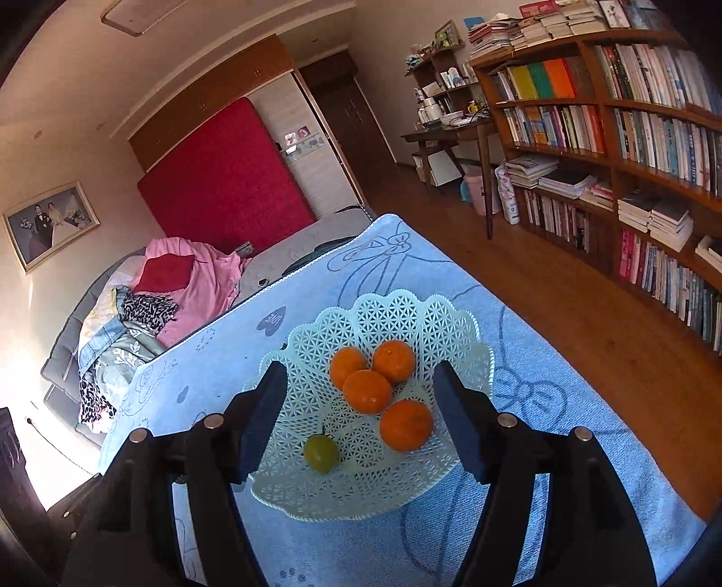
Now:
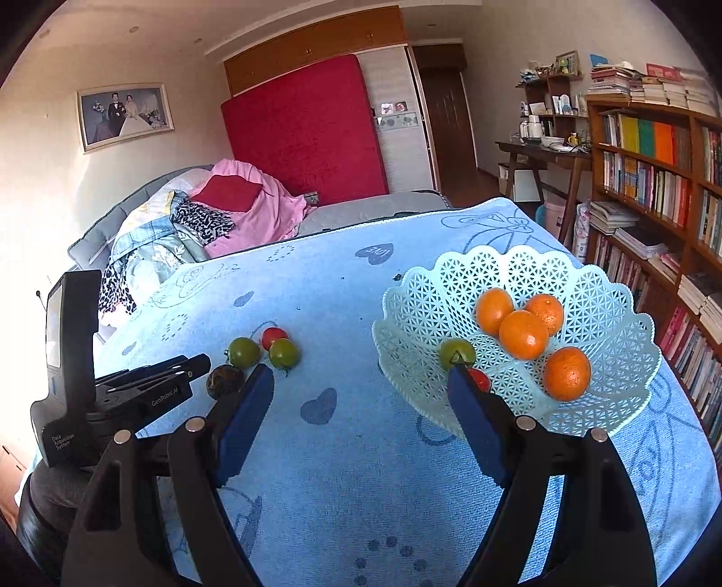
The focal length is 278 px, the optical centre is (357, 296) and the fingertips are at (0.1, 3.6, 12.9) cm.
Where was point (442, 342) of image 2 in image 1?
[307, 410]
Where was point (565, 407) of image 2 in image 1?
[412, 454]
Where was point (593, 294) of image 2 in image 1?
[443, 324]
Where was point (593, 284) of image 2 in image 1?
[440, 314]
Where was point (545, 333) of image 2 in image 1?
[384, 388]
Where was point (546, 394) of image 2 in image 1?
[390, 447]
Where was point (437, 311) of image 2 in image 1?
[299, 383]
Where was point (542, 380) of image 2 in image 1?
[382, 436]
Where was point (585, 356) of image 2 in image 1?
[421, 404]
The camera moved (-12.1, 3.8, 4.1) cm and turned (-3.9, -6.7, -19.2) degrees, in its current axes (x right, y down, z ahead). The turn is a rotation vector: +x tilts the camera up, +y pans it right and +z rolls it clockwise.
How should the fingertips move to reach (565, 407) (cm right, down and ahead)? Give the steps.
Match in image 1: (412, 454)
Lens distortion: too large to triangulate
Depth by eye ≈ 14.0 cm
Right of the camera ≈ 14.3 cm
Down from the camera ≈ 7.6 cm
Offset = (right, down, depth) - fingertips = (14.3, 7.6, 14.0) - (0.1, 3.6, 12.9) = (14.2, 4.0, 1.1) cm
Would closing now pinch that exact spot? no
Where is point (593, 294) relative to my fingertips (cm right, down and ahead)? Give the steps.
Match in image 1: (443, 324)
Lens distortion: too large to triangulate
Depth by eye ≈ 18.2 cm
Right of the camera ≈ 21.0 cm
Down from the camera ≈ -0.2 cm
Offset = (right, down, depth) - fingertips = (21.0, -0.2, 18.2) - (0.1, 3.6, 12.9) = (20.9, -3.8, 5.3) cm
Would closing now pinch that exact spot? no
